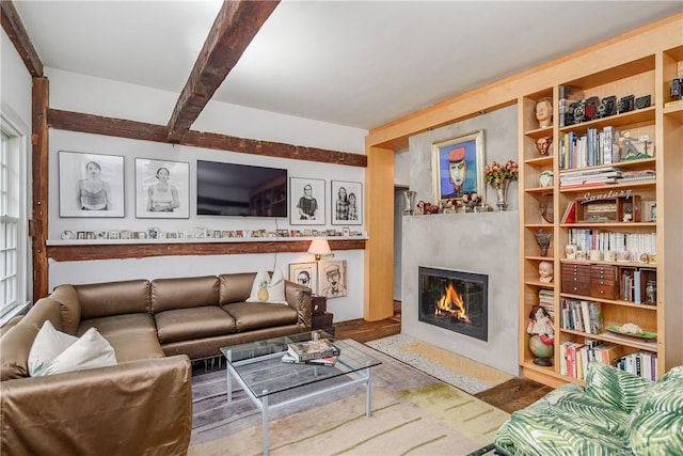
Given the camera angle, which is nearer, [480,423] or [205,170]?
[480,423]

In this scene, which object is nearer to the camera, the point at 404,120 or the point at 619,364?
the point at 619,364

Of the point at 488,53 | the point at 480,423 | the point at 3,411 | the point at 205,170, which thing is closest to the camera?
the point at 3,411

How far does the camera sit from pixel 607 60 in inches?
105

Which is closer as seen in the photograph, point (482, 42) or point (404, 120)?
point (482, 42)

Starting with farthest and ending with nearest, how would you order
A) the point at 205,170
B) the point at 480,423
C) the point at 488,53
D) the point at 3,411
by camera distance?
the point at 205,170, the point at 488,53, the point at 480,423, the point at 3,411

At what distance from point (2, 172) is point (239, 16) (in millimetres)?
2395

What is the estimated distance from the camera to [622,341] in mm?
2605

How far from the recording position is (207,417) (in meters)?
2.45

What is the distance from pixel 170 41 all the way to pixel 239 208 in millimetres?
1921

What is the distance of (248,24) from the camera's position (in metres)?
1.81

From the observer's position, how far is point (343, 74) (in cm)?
335

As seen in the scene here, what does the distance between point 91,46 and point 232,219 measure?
2.11 metres

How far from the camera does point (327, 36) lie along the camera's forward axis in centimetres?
269

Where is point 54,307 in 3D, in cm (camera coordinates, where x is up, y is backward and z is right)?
(-58, -256, -210)

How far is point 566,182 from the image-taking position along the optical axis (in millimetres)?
2930

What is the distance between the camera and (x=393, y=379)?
307 centimetres

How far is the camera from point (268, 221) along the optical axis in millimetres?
4543

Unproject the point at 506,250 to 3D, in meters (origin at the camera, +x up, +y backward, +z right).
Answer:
(-0.21, -3.32, 1.57)

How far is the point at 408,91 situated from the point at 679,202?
8.19 ft

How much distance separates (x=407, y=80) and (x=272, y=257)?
2655mm

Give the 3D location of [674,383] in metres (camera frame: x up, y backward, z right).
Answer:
(-0.54, -1.22, 1.16)

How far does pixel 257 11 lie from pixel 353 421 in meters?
2.54
